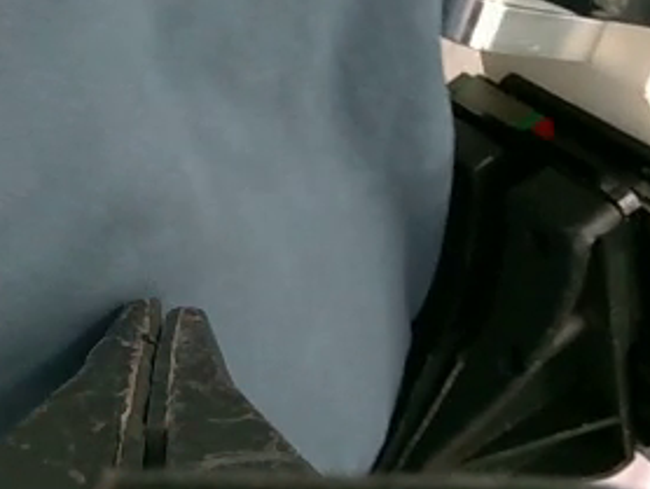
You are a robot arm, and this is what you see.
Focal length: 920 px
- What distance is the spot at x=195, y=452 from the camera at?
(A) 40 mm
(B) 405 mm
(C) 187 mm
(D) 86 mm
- D
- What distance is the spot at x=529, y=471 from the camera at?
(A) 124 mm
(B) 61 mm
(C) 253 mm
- C
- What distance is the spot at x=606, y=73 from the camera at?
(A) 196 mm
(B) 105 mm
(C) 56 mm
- A
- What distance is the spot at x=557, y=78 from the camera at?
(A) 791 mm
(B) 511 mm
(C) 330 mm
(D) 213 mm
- D
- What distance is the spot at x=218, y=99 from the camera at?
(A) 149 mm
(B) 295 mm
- A
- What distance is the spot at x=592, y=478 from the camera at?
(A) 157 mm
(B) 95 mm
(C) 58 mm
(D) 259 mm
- D
